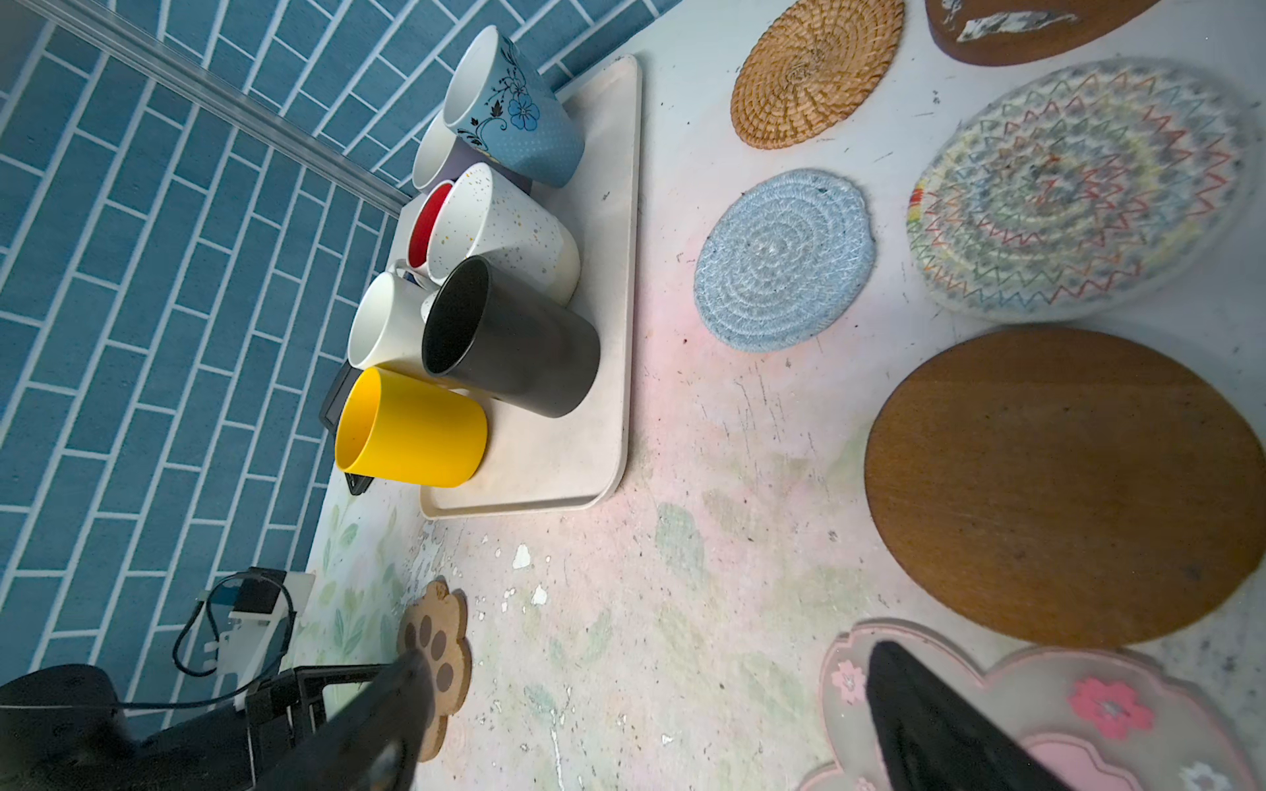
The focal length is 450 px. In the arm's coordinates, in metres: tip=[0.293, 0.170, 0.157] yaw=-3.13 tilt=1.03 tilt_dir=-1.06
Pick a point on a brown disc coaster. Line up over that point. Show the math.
Brown disc coaster: pixel (1065, 473)
Where the gripper would land: (844, 633)
Error right in the image ~ 0.089 m
Error up in the image ~ 0.051 m
Image right, in the arm's axes = (cos(yaw), sin(yaw)) = (cos(-3.13), sin(-3.13)) = (-1.000, -0.012)
Image up, in the arm's axes = (-sin(yaw), cos(yaw)) = (0.012, -1.000)
Move = error right * image right + error up * image up = 0.089 * (-1.000, -0.012) + 0.051 * (0.012, -1.000) = (-0.088, -0.052) m
New position = tip + move = (0.293, 0.170) + (-0.088, -0.052) = (0.205, 0.118) m
Distance to move = sqrt((-0.088)**2 + (-0.052)**2) = 0.102 m
Already lined up (within 0.02 m)? 0.102 >= 0.02, so no
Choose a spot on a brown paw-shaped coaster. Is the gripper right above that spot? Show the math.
Brown paw-shaped coaster: pixel (432, 624)
Where the gripper would land: (844, 633)
Error right in the image ~ -0.349 m
Error up in the image ~ -0.002 m
Image right, in the arm's axes = (cos(yaw), sin(yaw)) = (cos(-3.13), sin(-3.13)) = (-1.000, -0.012)
Image up, in the arm's axes = (-sin(yaw), cos(yaw)) = (0.012, -1.000)
Move = error right * image right + error up * image up = -0.349 * (-1.000, -0.012) + (-0.002) * (0.012, -1.000) = (0.349, 0.006) m
New position = tip + move = (0.293, 0.170) + (0.349, 0.006) = (0.642, 0.176) m
Distance to move = sqrt(0.349**2 + 0.006**2) = 0.349 m
Lined up (within 0.02 m)? 0.349 >= 0.02, so no
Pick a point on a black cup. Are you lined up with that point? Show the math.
Black cup: pixel (508, 344)
Where the gripper would land: (844, 633)
Error right in the image ~ -0.151 m
Error up in the image ~ 0.154 m
Image right, in the arm's axes = (cos(yaw), sin(yaw)) = (cos(-3.13), sin(-3.13)) = (-1.000, -0.012)
Image up, in the arm's axes = (-sin(yaw), cos(yaw)) = (0.012, -1.000)
Move = error right * image right + error up * image up = -0.151 * (-1.000, -0.012) + 0.154 * (0.012, -1.000) = (0.153, -0.152) m
New position = tip + move = (0.293, 0.170) + (0.153, -0.152) = (0.446, 0.018) m
Distance to move = sqrt(0.153**2 + (-0.152)**2) = 0.216 m
Lined up (within 0.02 m)? 0.216 >= 0.02, so no
